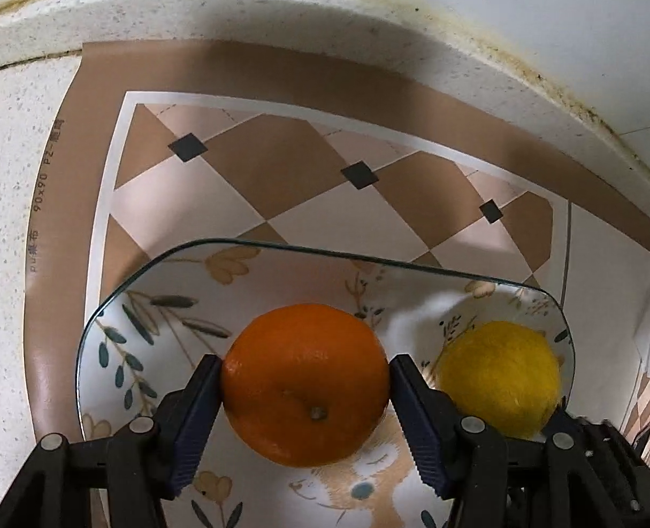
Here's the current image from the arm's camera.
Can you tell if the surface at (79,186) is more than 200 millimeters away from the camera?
No

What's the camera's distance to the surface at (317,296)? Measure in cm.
13.7

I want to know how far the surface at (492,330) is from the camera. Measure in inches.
4.8

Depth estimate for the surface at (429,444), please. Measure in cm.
7.5

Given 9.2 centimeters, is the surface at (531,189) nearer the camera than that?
No

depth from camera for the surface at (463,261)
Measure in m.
0.170

